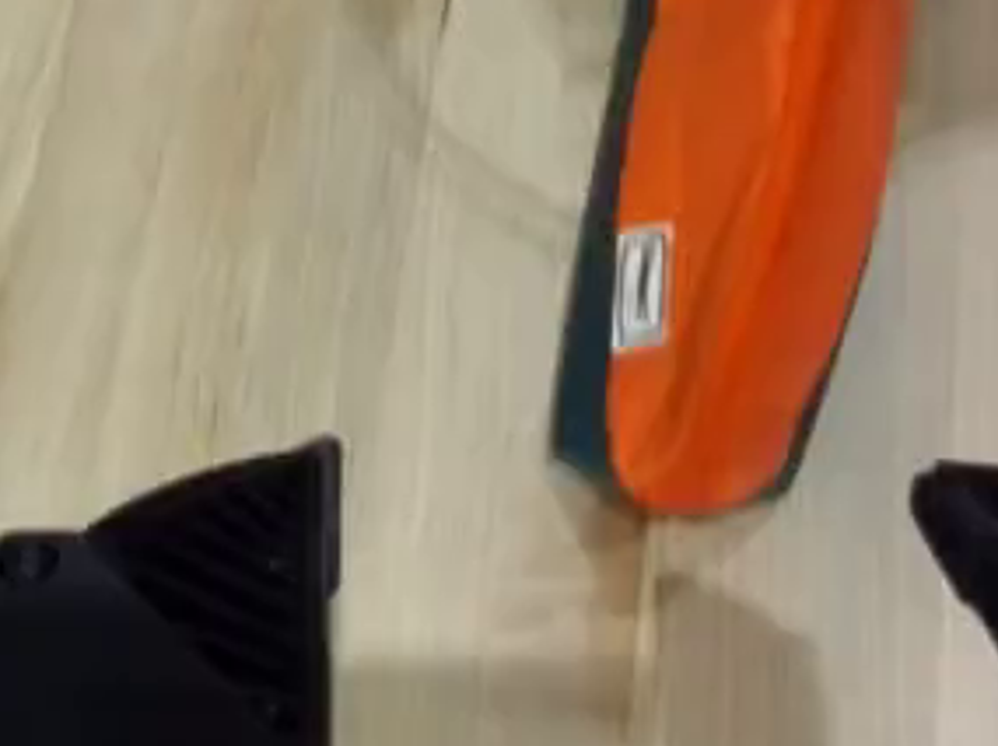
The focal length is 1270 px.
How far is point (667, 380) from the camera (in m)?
0.366
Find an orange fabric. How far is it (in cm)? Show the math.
Pixel: (761, 120)
Opposite edges: (630, 116), (886, 156)
Span in pixels = √((886 - 630)² + (156 - 116)²) = 259 px
Physical span ≈ 7.7 cm
Depth = focal length · physical span / span in pixels = 1270 · 7.7 / 259 = 37.8 cm
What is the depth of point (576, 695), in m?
0.397
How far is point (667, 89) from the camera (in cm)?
39.7
